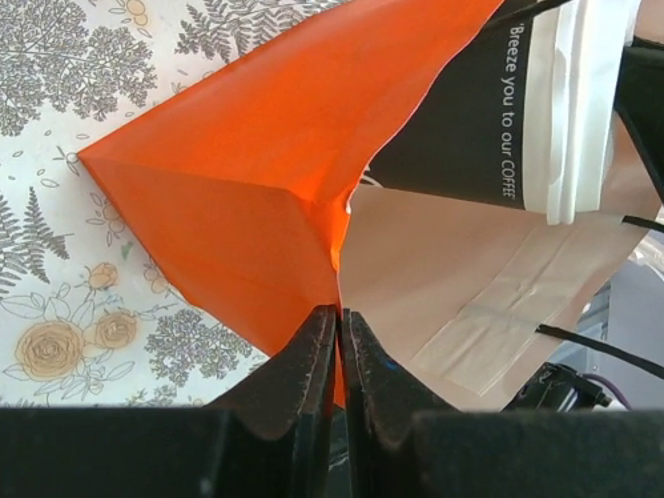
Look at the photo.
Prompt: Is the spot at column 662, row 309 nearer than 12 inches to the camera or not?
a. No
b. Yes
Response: a. No

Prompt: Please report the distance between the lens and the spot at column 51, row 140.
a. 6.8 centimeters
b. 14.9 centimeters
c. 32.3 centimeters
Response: c. 32.3 centimeters

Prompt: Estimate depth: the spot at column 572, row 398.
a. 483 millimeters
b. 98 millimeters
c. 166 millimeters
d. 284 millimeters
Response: a. 483 millimeters

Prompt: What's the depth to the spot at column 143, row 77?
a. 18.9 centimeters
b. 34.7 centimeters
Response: b. 34.7 centimeters

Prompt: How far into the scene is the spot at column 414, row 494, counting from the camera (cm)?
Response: 3.1 centimeters

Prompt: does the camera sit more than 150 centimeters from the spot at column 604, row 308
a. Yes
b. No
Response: b. No

